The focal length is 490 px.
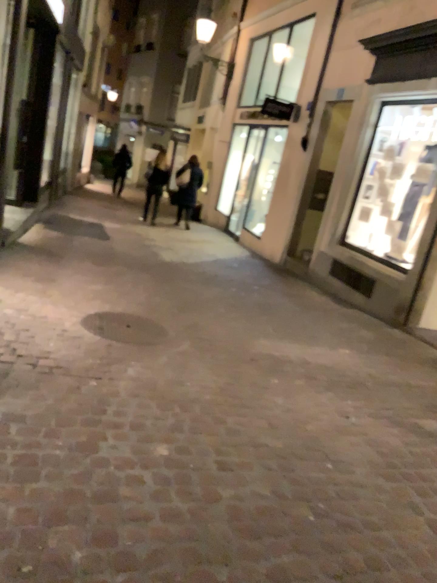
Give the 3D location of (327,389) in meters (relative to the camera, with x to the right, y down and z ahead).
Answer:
(0.75, 0.71, 3.31)

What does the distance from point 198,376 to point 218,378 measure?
135 millimetres

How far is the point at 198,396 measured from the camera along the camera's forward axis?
2.78 m

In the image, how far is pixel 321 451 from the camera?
246 centimetres

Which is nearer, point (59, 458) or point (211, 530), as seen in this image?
point (211, 530)

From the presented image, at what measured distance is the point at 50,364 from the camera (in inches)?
109

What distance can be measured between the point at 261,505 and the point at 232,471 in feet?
0.74

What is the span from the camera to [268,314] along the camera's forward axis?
16.1 feet

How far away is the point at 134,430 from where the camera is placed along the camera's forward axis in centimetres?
228

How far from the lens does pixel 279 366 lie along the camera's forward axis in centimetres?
356

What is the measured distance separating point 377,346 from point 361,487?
247cm

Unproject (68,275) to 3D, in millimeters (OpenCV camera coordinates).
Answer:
(-1419, -91, 4633)

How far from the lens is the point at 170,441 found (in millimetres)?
2252

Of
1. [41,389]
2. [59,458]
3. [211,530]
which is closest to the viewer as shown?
[211,530]

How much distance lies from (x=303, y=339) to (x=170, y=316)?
118cm

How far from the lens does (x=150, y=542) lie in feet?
5.39

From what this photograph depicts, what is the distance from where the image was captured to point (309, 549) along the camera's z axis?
177 centimetres

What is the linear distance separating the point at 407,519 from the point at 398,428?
2.96ft

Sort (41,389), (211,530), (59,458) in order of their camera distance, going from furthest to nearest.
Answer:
(41,389)
(59,458)
(211,530)

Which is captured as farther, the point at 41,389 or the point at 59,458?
the point at 41,389

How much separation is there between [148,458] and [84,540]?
0.53 meters

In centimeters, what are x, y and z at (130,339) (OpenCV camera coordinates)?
(-62, 38, 343)
